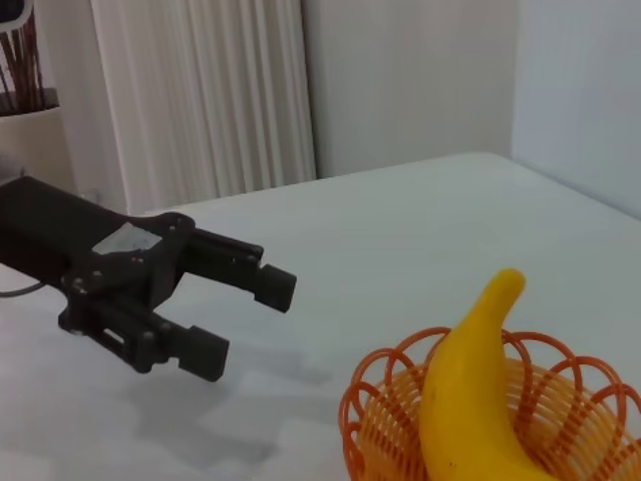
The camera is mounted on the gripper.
**Question:** Depth of the potted plant at (2,98) from the viewer (metres)? Number only.
**Answer:** 2.2

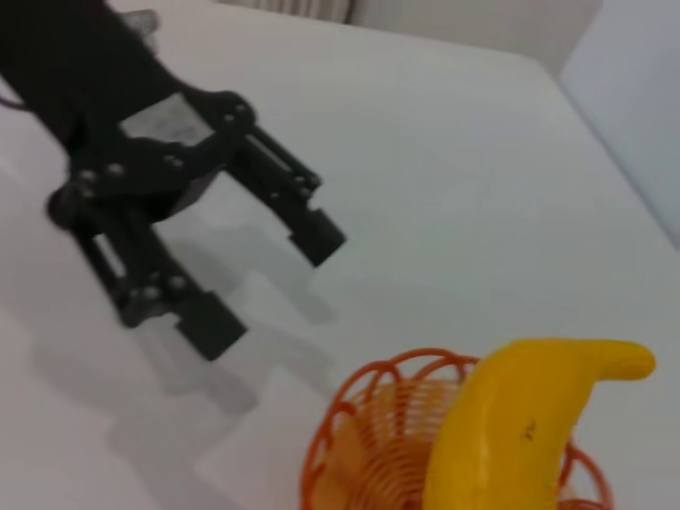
**Question:** Depth of the point at (325,79) from the viewer (metres)? Number only.
**Answer:** 0.5

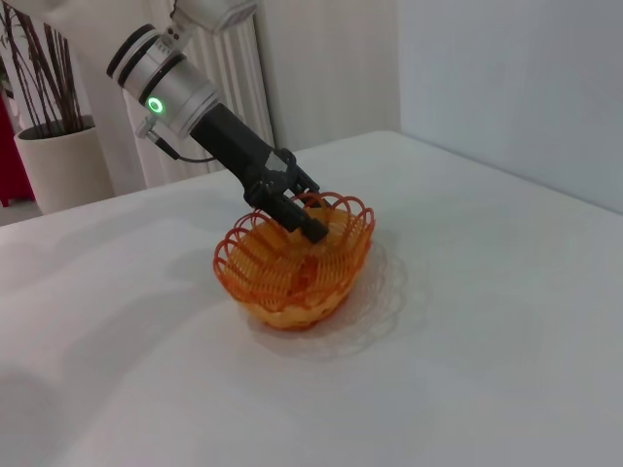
**Question:** Depth of the basket at (292,269) from the viewer (metres)? Number only.
**Answer:** 0.5

